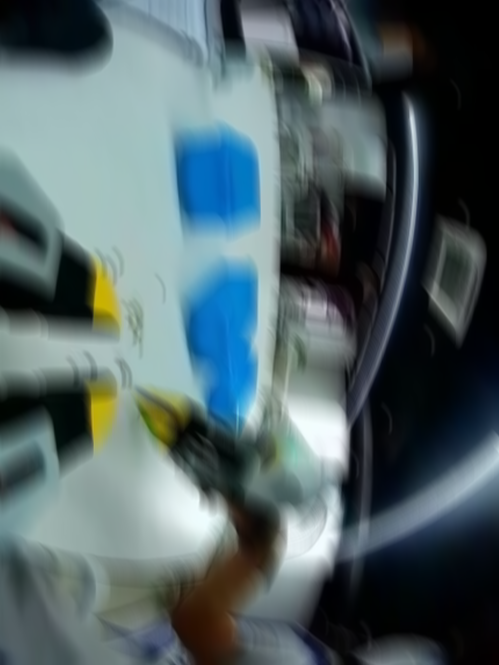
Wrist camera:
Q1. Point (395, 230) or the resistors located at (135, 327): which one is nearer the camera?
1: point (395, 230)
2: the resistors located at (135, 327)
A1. 2: the resistors located at (135, 327)

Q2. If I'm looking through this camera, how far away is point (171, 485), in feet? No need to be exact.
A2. 1 foot

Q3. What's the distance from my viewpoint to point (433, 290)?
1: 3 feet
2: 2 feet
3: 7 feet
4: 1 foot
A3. 3: 7 feet

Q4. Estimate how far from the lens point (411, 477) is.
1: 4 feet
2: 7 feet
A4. 2: 7 feet

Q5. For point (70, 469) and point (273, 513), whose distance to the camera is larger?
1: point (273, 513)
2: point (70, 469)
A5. 1: point (273, 513)

